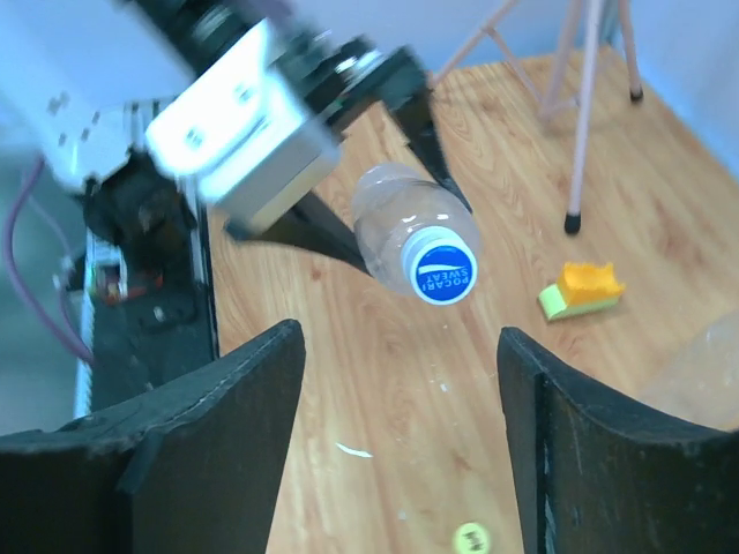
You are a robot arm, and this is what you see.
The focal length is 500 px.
- If the robot picked up the yellow cap @ (x=469, y=530) and carried it to the white cap @ (x=439, y=260), would that object end up farther from the camera or closer to it than where it started?
(1) farther (2) closer
- (2)
- If the gripper wants to line up with the white cap @ (x=439, y=260), which way should it move laterally?
(1) right (2) left
- (1)
- quick one: in the image, would the white cap @ (x=439, y=260) go down or up to get to the yellow cap @ (x=469, y=530)?
(1) down (2) up
- (1)
- which way sideways does the yellow cap @ (x=469, y=530) need to go in the picture to line up with the gripper?
(1) right (2) left
- (2)
